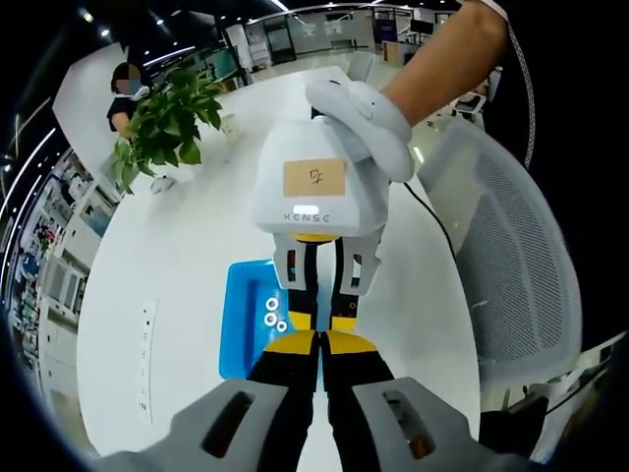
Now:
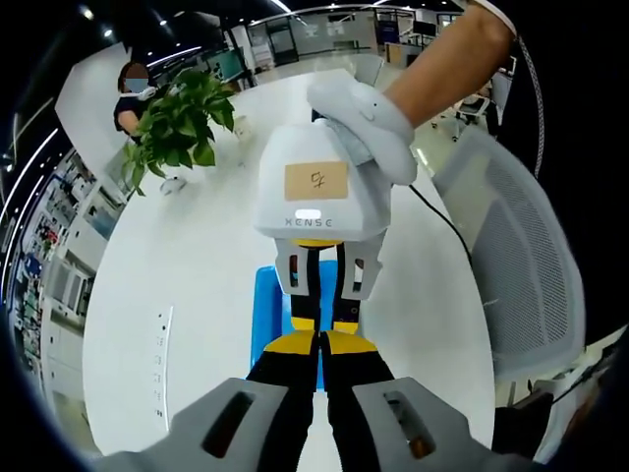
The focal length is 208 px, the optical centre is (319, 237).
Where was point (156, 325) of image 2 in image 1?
[141, 321]
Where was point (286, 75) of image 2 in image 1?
[281, 73]
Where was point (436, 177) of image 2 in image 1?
[422, 172]
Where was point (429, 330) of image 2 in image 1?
[408, 332]
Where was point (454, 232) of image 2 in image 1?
[441, 228]
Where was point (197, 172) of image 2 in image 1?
[184, 171]
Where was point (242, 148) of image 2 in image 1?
[229, 147]
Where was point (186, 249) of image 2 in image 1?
[171, 246]
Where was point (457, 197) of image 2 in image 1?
[444, 192]
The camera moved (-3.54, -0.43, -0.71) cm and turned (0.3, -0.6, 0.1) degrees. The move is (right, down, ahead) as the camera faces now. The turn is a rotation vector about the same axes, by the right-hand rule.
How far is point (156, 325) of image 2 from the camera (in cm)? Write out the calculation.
Same point in image 1: (141, 321)
Lens distortion: too large to triangulate
Depth by eye: about 31.4 cm
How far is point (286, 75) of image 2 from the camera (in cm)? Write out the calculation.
Same point in image 1: (281, 73)
Lens distortion: too large to triangulate
Depth by eye: about 346.8 cm
